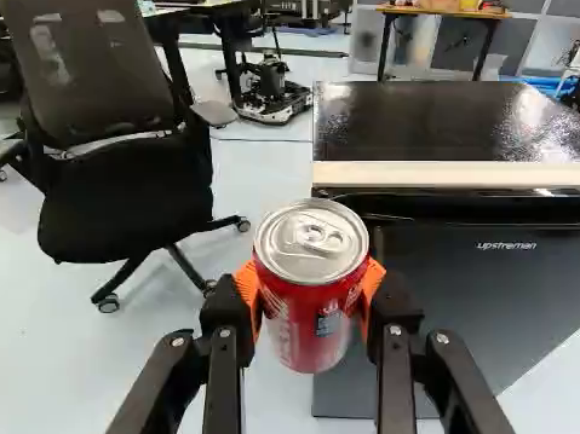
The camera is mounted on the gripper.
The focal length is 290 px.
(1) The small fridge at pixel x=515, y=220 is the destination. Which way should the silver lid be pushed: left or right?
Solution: right
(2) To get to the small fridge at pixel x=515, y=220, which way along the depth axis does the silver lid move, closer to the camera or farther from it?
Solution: farther
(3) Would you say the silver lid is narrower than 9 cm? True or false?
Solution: true
